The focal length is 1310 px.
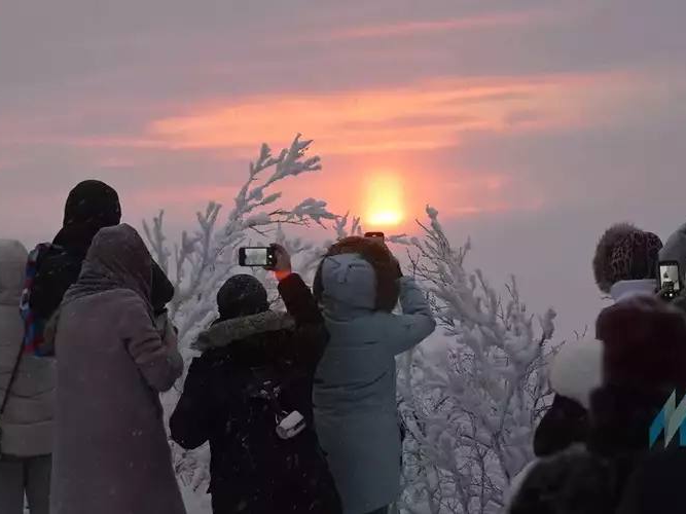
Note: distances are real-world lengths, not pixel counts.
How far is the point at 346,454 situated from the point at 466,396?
3.91 meters

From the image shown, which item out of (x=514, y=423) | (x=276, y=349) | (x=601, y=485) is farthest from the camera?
(x=514, y=423)

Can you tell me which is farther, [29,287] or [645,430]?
[29,287]

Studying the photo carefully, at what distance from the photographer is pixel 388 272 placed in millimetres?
5811

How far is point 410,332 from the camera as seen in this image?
19.0 ft

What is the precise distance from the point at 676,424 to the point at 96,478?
2851mm

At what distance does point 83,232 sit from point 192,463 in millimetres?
4775

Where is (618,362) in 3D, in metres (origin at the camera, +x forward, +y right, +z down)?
(3.19, 0.67, 0.26)

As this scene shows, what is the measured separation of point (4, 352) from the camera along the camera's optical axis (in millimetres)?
6394

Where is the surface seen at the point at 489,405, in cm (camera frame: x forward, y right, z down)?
(966, 108, 109)

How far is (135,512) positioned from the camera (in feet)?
17.5

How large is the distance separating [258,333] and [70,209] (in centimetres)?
115

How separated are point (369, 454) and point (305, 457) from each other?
0.57 metres

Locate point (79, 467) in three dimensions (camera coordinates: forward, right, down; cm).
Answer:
(532, -107, 85)

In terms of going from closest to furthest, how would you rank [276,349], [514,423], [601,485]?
[601,485] < [276,349] < [514,423]

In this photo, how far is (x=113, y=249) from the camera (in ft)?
17.1

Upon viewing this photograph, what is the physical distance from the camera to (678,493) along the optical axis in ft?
9.25

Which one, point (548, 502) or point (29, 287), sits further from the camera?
point (29, 287)

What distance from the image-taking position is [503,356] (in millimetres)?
9794

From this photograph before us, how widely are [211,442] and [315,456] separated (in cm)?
43

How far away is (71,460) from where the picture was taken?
210 inches

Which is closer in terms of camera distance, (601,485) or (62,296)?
(601,485)

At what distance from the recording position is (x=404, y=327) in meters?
5.79
